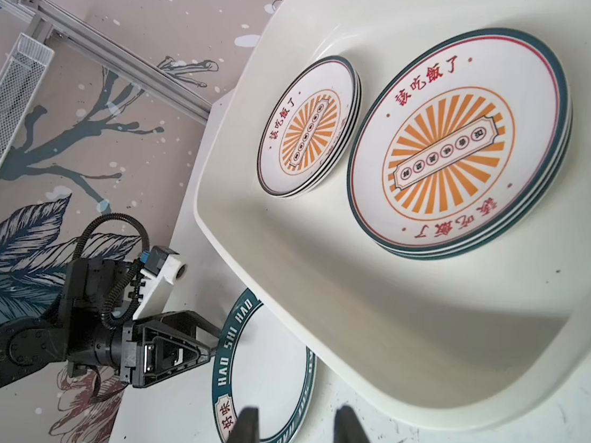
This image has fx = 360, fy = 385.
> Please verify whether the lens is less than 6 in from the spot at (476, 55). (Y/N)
N
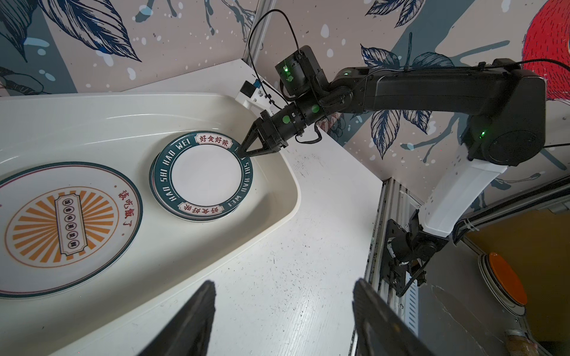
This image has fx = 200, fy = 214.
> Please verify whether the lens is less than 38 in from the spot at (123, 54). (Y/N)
Y
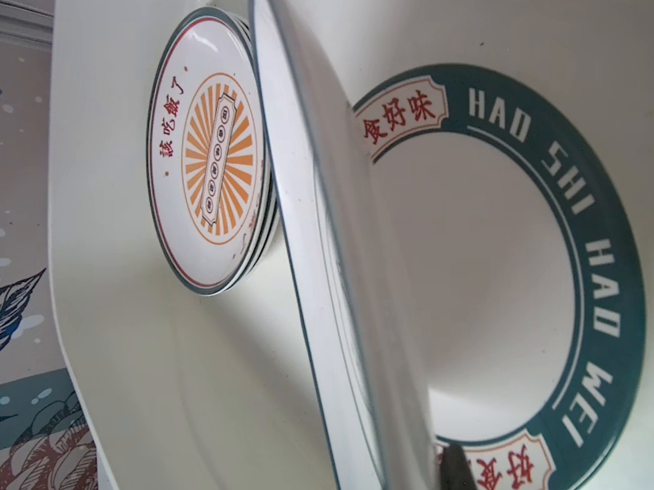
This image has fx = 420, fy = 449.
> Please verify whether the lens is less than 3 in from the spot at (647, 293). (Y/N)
N
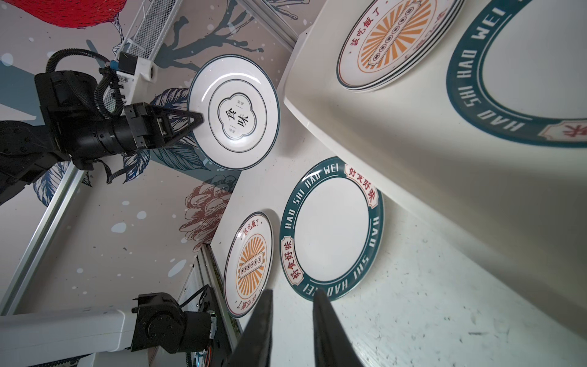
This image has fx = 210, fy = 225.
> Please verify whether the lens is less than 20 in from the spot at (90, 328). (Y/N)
Y
